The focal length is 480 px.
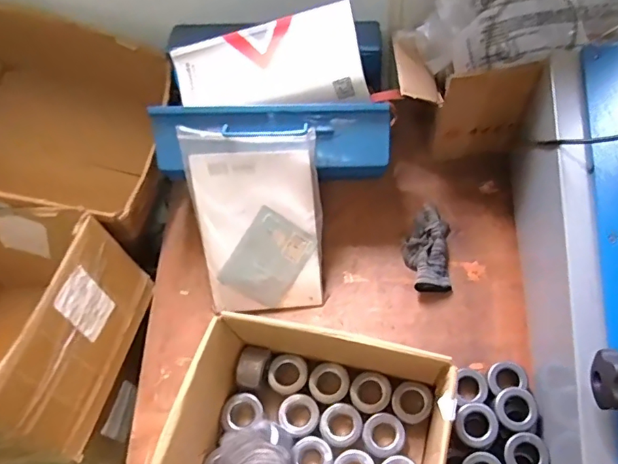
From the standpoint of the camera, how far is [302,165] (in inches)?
28.96

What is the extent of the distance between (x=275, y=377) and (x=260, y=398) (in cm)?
3.7

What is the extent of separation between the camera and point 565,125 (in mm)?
606

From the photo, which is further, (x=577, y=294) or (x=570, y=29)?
(x=570, y=29)

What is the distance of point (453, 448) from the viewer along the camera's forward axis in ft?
2.115

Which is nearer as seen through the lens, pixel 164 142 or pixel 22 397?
pixel 22 397

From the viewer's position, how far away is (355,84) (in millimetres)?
729

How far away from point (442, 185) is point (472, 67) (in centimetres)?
19.9

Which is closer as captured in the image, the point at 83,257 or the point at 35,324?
the point at 35,324

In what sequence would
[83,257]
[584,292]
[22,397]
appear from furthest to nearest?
[83,257]
[22,397]
[584,292]

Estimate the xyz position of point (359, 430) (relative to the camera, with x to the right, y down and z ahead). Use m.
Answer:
(0.073, 0.285, 0.649)

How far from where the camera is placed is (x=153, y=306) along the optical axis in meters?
0.826

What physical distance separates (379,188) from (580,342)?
0.460m

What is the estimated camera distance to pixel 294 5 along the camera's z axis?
839 millimetres

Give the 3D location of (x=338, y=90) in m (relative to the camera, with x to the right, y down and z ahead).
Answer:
(0.049, -0.203, 0.737)

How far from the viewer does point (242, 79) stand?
0.779 metres

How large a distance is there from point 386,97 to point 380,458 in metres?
0.527

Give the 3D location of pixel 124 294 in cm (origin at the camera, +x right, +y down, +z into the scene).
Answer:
(-27.9, 10.2, 77.8)

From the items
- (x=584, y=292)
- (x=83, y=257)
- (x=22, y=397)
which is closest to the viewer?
(x=584, y=292)

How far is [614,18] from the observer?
706 millimetres

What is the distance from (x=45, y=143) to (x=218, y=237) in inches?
15.32

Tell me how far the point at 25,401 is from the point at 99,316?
0.144m

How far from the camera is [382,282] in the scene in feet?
2.613
